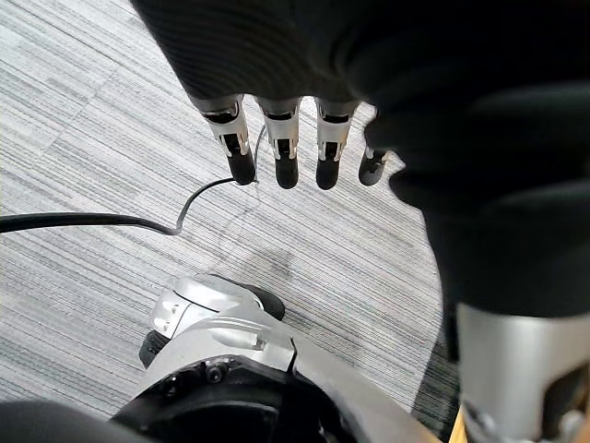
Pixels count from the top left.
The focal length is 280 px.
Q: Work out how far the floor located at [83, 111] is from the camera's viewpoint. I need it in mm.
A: 568 mm.
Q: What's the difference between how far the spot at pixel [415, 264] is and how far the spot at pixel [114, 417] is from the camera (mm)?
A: 598 mm.
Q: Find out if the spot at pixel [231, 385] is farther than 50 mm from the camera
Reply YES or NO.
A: YES.
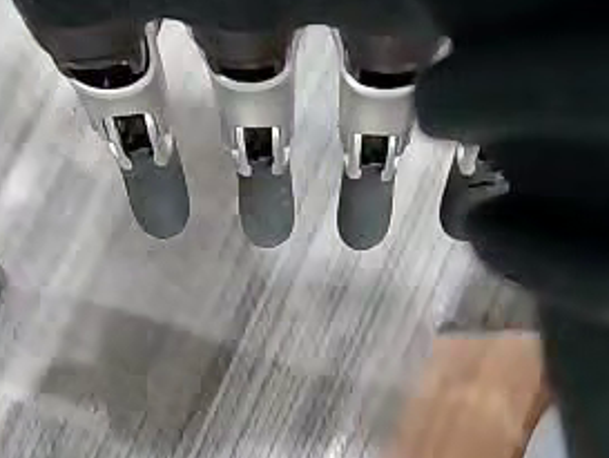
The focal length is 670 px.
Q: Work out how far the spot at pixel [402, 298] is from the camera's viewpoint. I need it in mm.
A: 621 mm.
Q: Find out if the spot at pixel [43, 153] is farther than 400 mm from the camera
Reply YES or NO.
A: YES.
